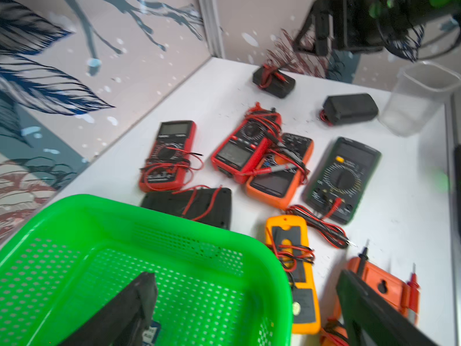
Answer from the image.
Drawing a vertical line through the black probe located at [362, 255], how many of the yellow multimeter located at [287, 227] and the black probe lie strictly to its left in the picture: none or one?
One
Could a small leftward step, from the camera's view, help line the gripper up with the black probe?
No
